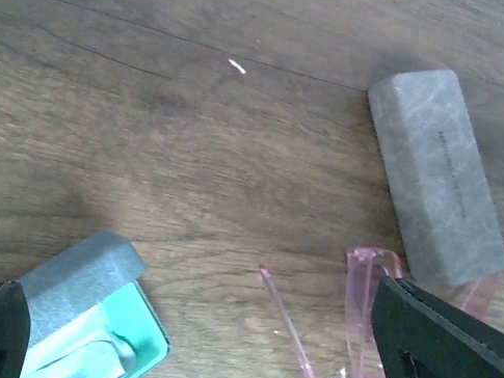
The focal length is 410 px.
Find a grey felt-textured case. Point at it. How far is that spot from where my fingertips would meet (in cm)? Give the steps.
Where the fingertips would meet: at (201, 304), depth ≈ 9.5 cm
Grey felt-textured case: at (440, 191), depth ≈ 29.6 cm
Forward = object depth − fingertip depth = 29.6 − 9.5 = 20.1 cm
Right of the fingertips ≈ 17.7 cm
Down from the fingertips ≈ -0.9 cm
Distance = √(forward² + right² + down²) = √(20.1² + 17.7² + (-0.9)²) = 26.8 cm
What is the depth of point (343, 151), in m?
0.318
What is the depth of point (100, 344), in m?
0.232
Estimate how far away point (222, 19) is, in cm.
30.5
